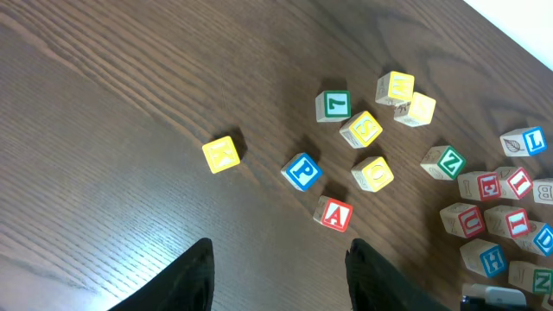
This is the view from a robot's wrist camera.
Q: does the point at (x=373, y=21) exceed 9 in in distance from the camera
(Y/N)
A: Y
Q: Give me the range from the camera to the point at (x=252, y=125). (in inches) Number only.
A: 12.5
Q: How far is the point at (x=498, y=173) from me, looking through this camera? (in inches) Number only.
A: 14.1
